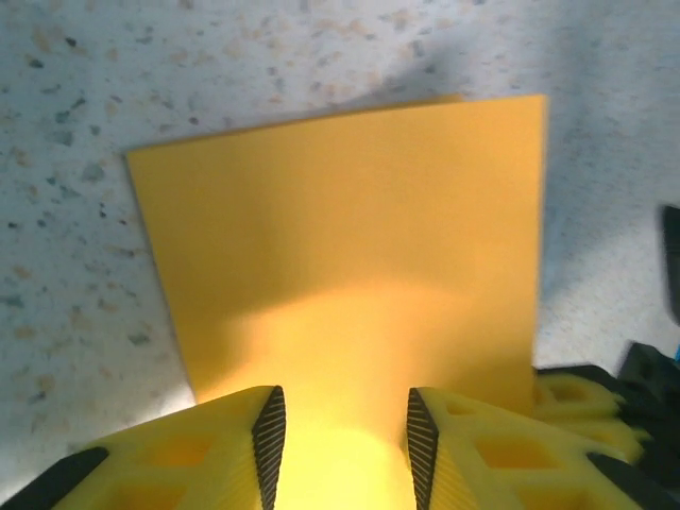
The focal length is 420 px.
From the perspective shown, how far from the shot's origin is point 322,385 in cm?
11.8

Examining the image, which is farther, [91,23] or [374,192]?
[374,192]

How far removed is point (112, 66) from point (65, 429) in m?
0.07

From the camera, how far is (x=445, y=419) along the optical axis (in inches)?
2.85

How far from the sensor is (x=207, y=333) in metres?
0.10

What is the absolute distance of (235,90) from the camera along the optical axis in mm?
84

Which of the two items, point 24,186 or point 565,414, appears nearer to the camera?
point 24,186

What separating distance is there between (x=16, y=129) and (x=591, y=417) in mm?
156

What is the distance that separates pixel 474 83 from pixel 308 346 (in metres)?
0.09

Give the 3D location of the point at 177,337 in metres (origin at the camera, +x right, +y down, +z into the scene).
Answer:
(-0.036, 0.019, 0.092)

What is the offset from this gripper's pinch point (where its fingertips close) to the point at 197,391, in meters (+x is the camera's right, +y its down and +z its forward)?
(-0.036, -0.001, 0.006)

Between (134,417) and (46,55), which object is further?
(134,417)

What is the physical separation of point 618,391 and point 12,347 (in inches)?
6.41

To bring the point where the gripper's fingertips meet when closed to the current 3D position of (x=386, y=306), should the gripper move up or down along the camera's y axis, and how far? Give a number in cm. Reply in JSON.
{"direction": "up", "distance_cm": 1.9}

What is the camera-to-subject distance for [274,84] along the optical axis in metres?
0.09

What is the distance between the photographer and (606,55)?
0.17 m

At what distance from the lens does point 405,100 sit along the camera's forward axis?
0.368 ft

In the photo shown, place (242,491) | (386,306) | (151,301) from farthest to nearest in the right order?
(386,306) → (151,301) → (242,491)

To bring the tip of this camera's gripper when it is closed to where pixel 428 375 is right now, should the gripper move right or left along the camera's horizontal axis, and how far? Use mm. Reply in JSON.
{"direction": "right", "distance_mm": 27}

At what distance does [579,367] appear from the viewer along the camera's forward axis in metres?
0.15

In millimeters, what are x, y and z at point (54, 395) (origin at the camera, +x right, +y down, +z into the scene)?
(-56, 28, 80)

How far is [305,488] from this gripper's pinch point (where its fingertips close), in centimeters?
5.3

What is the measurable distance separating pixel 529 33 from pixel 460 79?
1.46 inches

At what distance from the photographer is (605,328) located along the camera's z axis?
0.938 ft

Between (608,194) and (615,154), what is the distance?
2.1 centimetres

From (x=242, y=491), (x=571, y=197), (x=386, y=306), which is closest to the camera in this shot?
(x=242, y=491)

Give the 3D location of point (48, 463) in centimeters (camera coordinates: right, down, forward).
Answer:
(-5.9, 4.3, 8.3)
